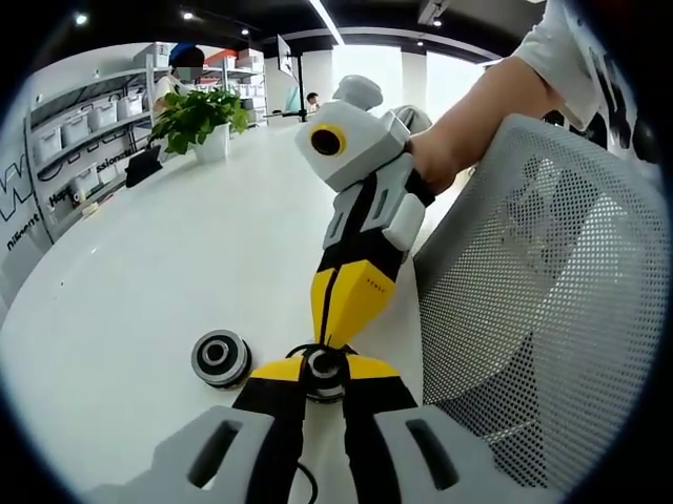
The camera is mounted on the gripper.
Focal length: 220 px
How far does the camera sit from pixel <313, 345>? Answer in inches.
Roughly 5.1 inches from the viewpoint.

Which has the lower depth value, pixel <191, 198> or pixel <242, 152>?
Pixel <191, 198> is closer.

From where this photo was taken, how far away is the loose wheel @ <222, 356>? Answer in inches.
Around 4.8 inches.

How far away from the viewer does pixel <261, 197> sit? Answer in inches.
Somewhere near 14.2 inches.

